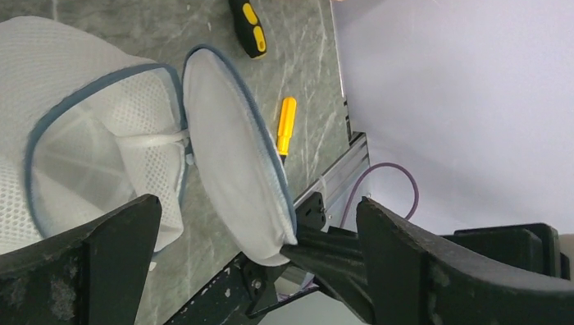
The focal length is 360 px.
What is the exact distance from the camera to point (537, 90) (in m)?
0.51

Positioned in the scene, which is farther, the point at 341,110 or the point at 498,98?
the point at 341,110

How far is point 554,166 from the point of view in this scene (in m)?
0.55

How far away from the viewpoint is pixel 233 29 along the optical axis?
41.0 cm

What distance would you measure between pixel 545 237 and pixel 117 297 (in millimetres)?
182

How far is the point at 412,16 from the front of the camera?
0.56 m

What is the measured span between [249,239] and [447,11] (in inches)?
19.07

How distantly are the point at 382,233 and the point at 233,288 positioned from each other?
1.298 feet

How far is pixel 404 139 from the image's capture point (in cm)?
67.2

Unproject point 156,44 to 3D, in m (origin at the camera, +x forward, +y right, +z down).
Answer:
(0.335, -0.127, -0.114)

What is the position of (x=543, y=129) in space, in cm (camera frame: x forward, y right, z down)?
(53.0, 37.4, -4.9)

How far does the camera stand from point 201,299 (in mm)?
426

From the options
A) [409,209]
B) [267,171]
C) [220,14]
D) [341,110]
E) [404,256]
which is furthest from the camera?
[409,209]

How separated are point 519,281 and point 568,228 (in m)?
0.66

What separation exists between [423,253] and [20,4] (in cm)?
30.8

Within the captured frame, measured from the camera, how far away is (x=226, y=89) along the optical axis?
0.18 meters

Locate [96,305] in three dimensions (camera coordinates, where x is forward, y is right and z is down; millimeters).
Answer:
(93, -51, 39)

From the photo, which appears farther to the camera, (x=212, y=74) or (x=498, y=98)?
(x=498, y=98)

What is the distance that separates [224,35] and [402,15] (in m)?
0.31

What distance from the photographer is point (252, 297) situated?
495 mm

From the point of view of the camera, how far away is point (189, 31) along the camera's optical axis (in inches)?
14.27

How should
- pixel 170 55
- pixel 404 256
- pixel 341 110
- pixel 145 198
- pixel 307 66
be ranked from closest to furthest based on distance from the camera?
pixel 404 256 → pixel 145 198 → pixel 170 55 → pixel 307 66 → pixel 341 110

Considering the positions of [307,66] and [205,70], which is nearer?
[205,70]
